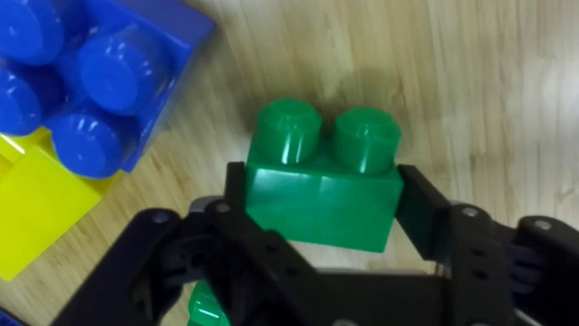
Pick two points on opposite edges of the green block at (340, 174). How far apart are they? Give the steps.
Actual span ≈ 6.0 cm
Edges: (247, 161), (403, 184)
Span in the image = sqrt((403 - 247)^2 + (184 - 161)^2) = 158 px
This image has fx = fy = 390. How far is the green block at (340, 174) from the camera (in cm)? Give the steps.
Depth = focal length * actual span / span in the image = 390 * 6.0 / 158 = 14.8 cm
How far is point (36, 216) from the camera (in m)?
0.185
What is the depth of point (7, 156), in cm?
17.6
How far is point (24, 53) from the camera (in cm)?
11.8
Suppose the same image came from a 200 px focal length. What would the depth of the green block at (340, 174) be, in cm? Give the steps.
Depth = focal length * actual span / span in the image = 200 * 6.0 / 158 = 7.6 cm
